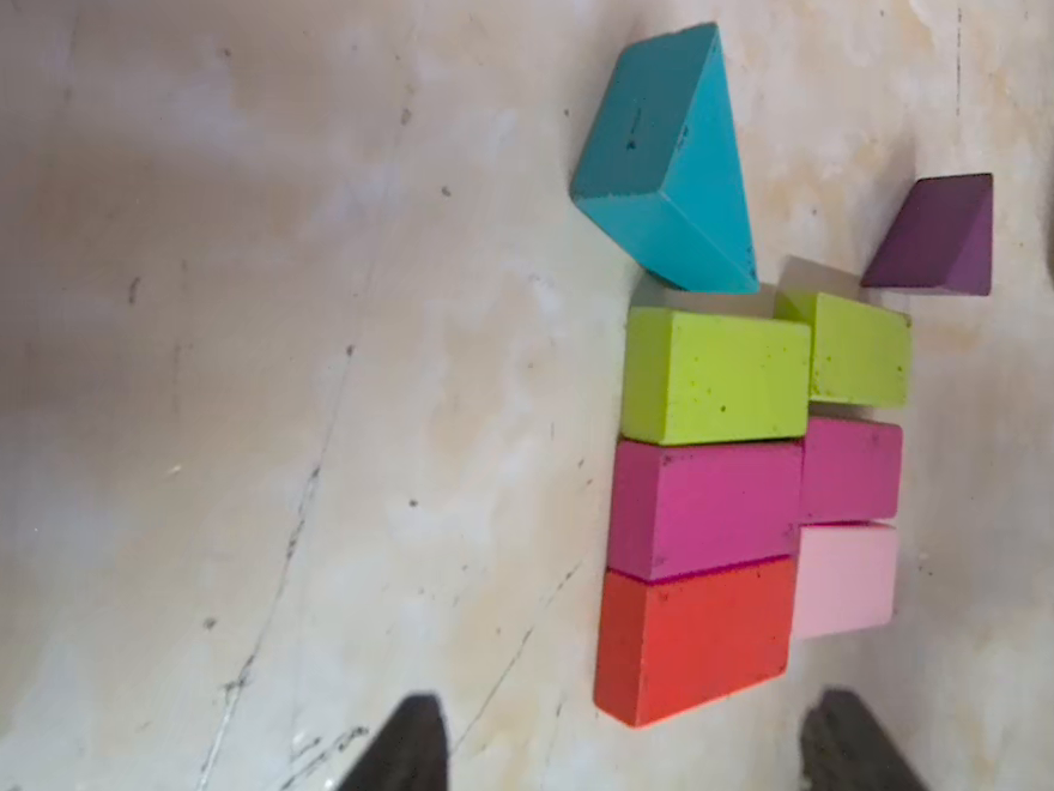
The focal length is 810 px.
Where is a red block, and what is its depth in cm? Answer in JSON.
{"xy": [695, 641], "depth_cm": 19.4}
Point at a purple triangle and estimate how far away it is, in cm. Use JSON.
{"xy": [934, 252], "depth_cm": 27.4}
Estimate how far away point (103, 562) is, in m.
0.120
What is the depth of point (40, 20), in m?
0.113
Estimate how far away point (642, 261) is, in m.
0.197
